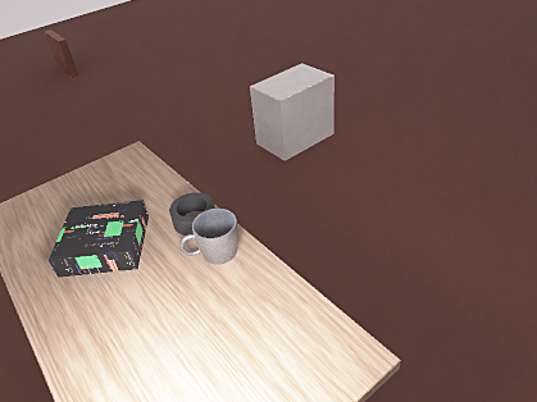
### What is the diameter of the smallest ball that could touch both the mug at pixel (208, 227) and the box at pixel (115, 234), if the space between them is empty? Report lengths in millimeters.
107mm

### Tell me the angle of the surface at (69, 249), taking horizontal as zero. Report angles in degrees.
0 degrees

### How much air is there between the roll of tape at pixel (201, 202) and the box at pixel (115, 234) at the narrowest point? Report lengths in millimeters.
69mm

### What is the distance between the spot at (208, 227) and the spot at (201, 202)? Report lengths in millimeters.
113mm

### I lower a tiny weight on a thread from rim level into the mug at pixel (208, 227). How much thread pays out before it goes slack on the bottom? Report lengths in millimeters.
87mm

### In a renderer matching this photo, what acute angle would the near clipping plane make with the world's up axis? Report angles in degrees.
40 degrees

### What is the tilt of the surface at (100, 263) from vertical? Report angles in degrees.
0 degrees

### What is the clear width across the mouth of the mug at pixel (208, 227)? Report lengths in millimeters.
92mm

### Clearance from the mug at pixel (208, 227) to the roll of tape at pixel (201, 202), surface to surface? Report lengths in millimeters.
30mm

